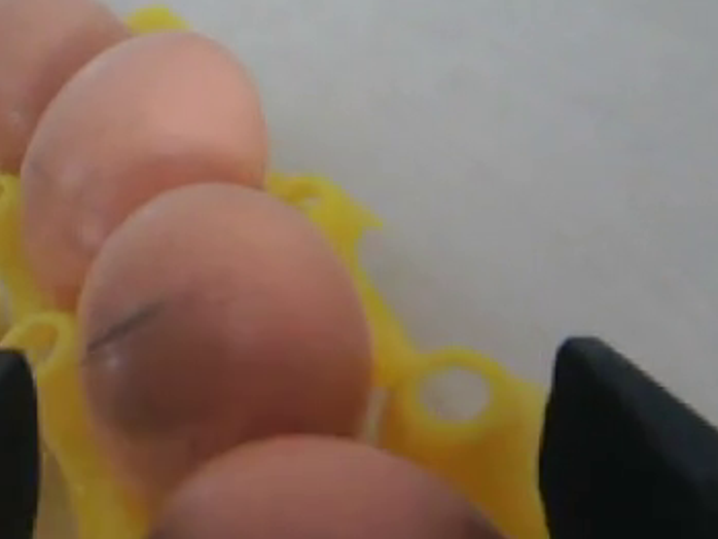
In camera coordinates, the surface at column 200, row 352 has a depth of 116 millimeters.
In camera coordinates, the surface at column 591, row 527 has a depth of 97 millimeters.
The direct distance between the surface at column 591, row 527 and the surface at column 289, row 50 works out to 198 millimeters.
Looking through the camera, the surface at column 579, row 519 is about 100 millimeters away.
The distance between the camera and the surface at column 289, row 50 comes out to 273 millimeters.
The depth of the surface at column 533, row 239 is 202 millimeters.
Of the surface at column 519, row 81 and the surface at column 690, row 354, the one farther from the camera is the surface at column 519, row 81.
